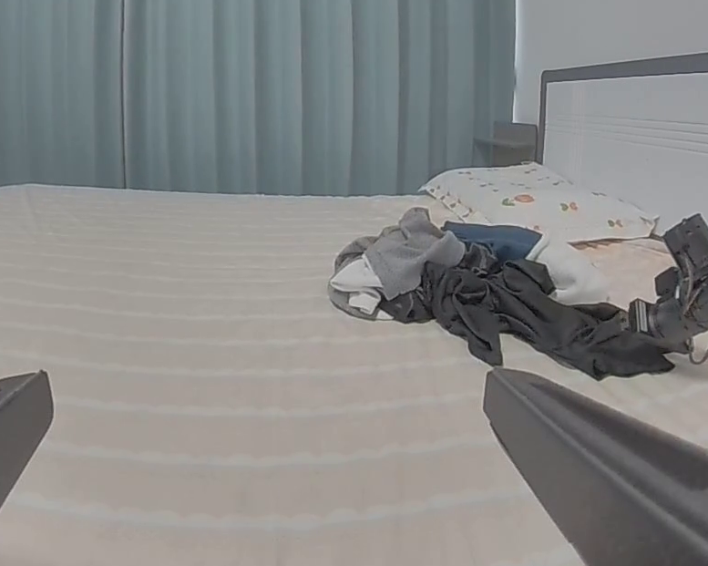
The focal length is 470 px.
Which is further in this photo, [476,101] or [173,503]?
[476,101]

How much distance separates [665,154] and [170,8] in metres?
1.83

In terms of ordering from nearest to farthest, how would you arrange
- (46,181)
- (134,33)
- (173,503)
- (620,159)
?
(173,503)
(620,159)
(134,33)
(46,181)

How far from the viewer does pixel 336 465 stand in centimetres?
46.0

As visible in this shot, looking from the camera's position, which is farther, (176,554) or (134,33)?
(134,33)

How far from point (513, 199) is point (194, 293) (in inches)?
32.02

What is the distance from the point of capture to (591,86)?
4.271 ft

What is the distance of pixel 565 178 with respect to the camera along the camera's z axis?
150.7 centimetres

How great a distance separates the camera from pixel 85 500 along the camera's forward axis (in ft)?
1.20

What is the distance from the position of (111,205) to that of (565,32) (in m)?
1.64

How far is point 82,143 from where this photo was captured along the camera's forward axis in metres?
1.80

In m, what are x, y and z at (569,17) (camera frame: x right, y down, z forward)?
(0.771, -0.839, 1.391)

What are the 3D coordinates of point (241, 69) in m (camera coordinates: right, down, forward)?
(-0.453, -0.865, 1.762)

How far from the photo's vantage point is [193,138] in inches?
72.84

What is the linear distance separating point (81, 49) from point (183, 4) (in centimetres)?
51.2

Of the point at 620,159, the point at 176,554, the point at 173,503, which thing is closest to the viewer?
the point at 176,554

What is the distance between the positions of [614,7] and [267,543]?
1485mm

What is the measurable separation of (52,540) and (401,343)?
1.614 ft

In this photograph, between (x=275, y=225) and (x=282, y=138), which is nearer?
(x=275, y=225)

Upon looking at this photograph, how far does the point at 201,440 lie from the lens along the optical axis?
0.47 metres

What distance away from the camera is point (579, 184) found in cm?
143.9

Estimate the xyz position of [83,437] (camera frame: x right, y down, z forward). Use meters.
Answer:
(-0.262, 0.170, 0.436)

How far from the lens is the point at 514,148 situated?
69.77 inches
